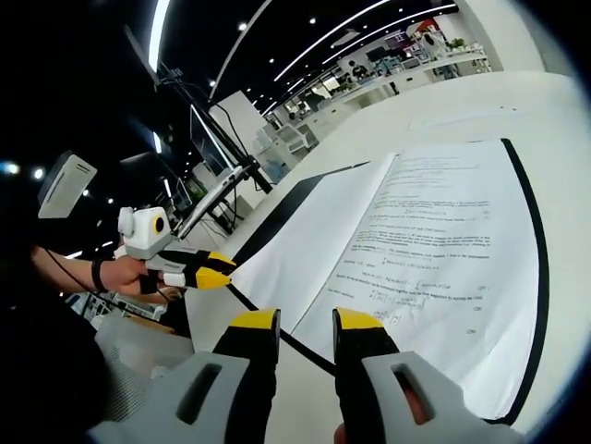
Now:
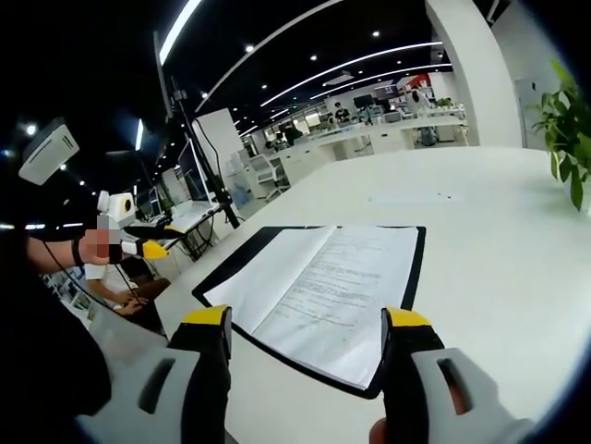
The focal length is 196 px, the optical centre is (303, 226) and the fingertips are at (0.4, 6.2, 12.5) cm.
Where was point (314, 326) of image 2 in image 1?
[406, 309]
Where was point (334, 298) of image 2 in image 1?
[429, 250]
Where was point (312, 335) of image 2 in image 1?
[408, 328]
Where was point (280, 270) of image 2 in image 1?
[328, 222]
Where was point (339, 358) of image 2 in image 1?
[474, 371]
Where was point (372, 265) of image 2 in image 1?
[468, 188]
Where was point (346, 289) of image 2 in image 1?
[443, 231]
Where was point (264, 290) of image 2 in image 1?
[310, 254]
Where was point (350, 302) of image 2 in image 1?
[459, 254]
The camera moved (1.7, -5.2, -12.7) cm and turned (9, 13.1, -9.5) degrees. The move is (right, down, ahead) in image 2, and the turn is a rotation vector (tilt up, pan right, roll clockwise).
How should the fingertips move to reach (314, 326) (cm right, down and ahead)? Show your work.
In image 1: (406, 309)
Lens distortion: too large to triangulate
Depth ≈ 24.0 cm
Right of the camera ≈ 1.5 cm
Down from the camera ≈ 13.5 cm
Offset = (right, down, depth) - fingertips = (1.5, 13.5, 24.0) - (0.4, 6.2, 12.5) = (1.1, 7.3, 11.5) cm
Between the fingers? no
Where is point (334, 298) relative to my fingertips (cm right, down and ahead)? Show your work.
In image 1: (429, 250)
Lens distortion: too large to triangulate
Depth ≈ 27.3 cm
Right of the camera ≈ 4.7 cm
Down from the camera ≈ 10.6 cm
Offset = (right, down, depth) - fingertips = (4.7, 10.6, 27.3) - (0.4, 6.2, 12.5) = (4.3, 4.4, 14.8) cm
Between the fingers? no
